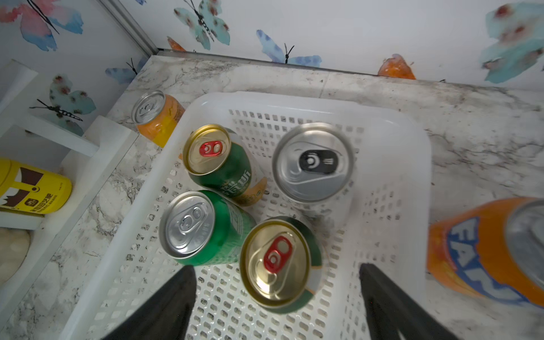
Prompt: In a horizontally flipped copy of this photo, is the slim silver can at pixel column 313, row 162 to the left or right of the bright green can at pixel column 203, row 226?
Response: Left

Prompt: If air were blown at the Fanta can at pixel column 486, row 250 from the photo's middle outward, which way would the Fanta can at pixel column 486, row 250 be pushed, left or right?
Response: Right

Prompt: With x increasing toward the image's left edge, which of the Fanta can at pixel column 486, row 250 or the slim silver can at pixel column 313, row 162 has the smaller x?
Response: The Fanta can

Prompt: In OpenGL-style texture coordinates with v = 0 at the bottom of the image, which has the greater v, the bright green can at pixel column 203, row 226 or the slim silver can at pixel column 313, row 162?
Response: The slim silver can

